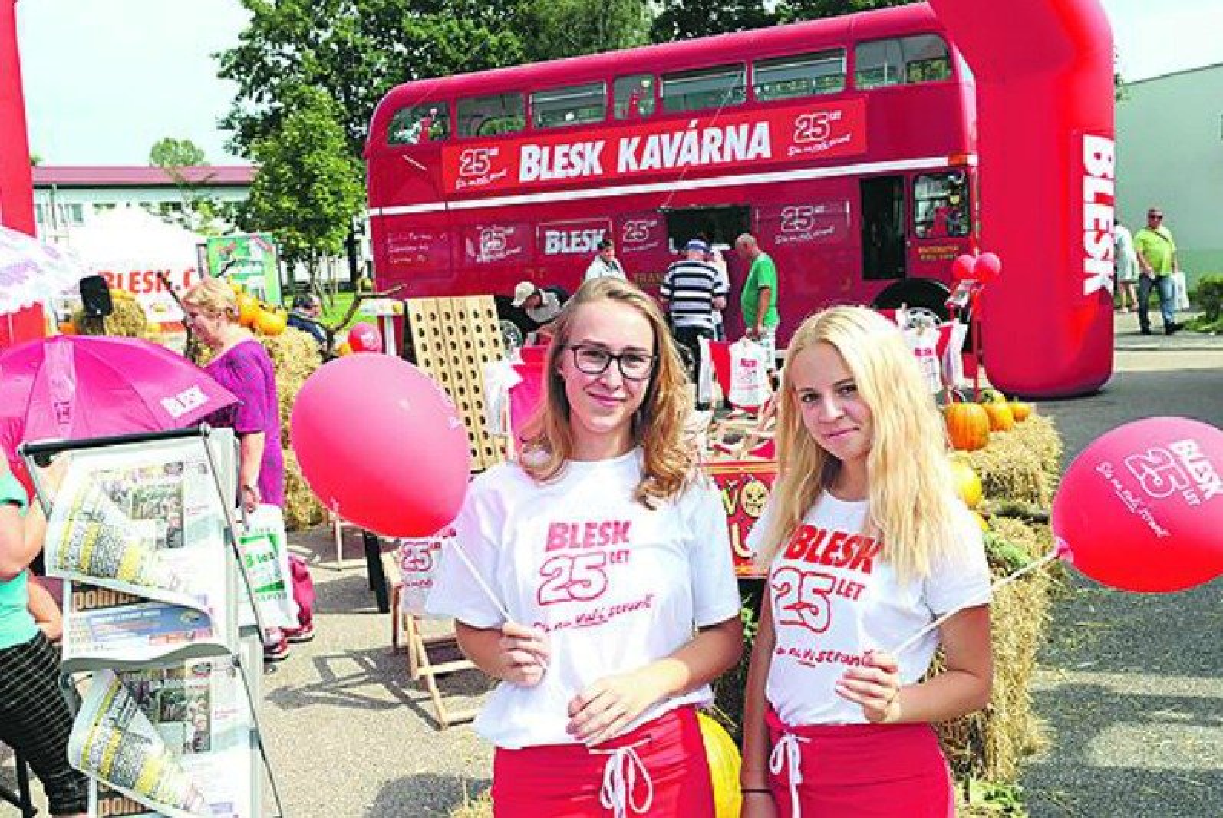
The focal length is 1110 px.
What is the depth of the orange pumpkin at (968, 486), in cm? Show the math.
Edges: (961, 457), (977, 508)
Real size ≈ 22.3 cm
Apparent size = √((977 - 961)² + (508 - 457)²) = 53 px
Distance from the camera = focal length · real size / apparent size = 1110 · 22.3 / 53 = 467.0 cm
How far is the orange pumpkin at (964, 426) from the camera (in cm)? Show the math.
Edges: (967, 402), (967, 451)
Real size ≈ 27.2 cm
Apparent size = 451 - 402 = 49 px
Distance from the camera = focal length · real size / apparent size = 1110 · 27.2 / 49 = 616.2 cm
